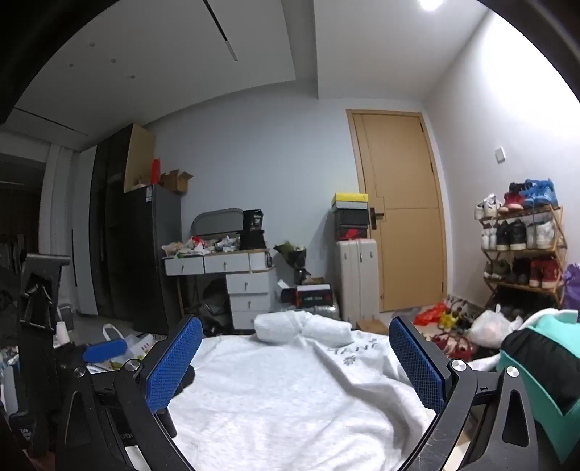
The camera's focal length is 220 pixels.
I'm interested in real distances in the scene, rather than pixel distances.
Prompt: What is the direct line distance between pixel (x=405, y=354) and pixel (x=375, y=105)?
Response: That's roughly 8.5 feet.

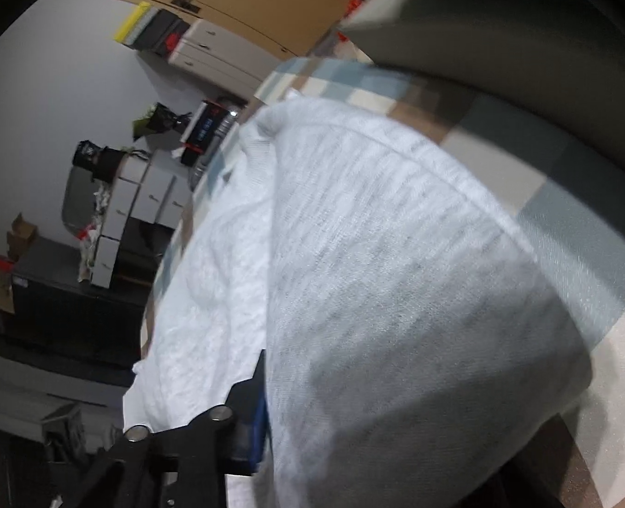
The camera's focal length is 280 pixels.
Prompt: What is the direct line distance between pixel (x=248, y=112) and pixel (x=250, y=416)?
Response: That's roughly 1.7 feet.

